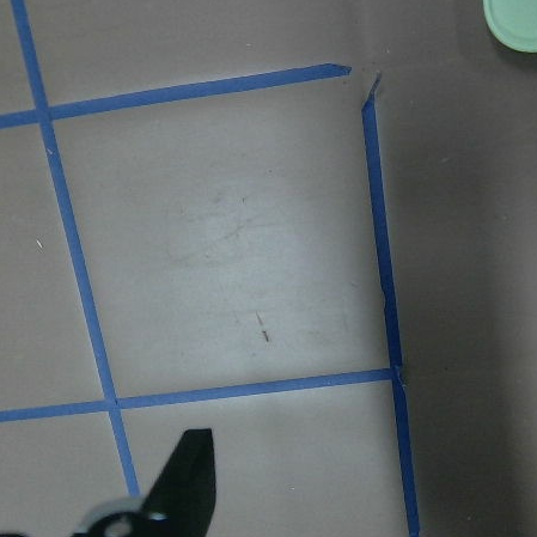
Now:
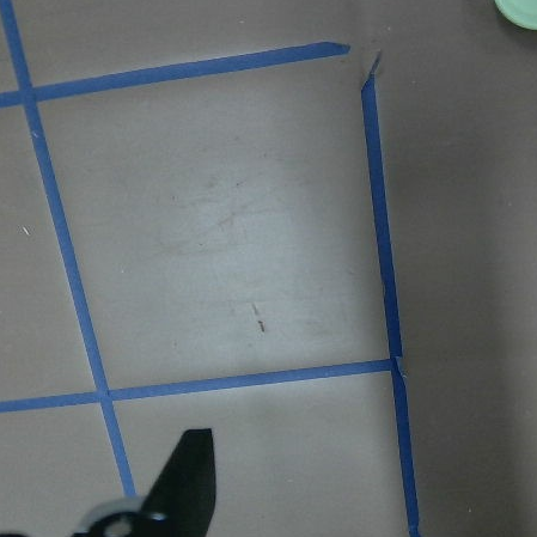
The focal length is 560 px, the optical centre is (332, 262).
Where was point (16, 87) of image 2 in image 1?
[32, 107]
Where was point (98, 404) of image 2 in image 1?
[106, 413]
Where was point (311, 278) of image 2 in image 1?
[314, 289]
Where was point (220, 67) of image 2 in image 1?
[228, 88]
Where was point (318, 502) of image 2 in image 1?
[321, 510]
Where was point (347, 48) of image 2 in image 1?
[348, 69]
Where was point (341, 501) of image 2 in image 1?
[343, 509]
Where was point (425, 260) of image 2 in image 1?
[424, 271]
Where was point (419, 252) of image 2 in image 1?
[418, 264]
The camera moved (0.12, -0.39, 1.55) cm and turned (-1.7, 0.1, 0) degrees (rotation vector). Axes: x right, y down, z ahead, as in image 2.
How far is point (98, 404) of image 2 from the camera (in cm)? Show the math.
In image 1: (106, 413)
Lens distortion: small
Corrected for the turn = (106, 413) rotated by (1.7, -0.1, 0) degrees = (107, 395)
Parallax in x = 107 - 98 = 9 px, too small to triangulate
Depth by eye ≈ 46.5 cm
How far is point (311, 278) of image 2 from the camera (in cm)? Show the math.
In image 1: (314, 289)
Lens distortion: small
Corrected for the turn = (314, 289) rotated by (1.7, -0.1, 0) degrees = (313, 272)
Parallax in y = 272 - 278 = -6 px, too small to triangulate
Depth by eye ≈ 42.9 cm
